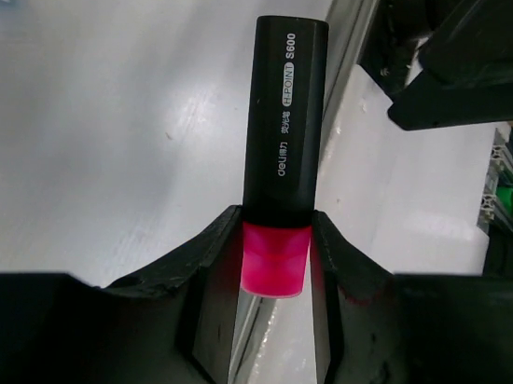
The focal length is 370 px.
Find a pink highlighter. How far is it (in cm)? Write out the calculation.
Location: (289, 48)
Edge pixels: (272, 297), (292, 17)
Size in the image = sqrt((292 - 272)^2 + (297 - 17)^2) = 281 px
Real size ≈ 10.2 cm
Distance from the camera = focal length * real size / size in the image = 370 * 10.2 / 281 = 13.4 cm
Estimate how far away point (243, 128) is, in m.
0.35
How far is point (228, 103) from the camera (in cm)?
34.0
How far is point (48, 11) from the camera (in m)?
0.24
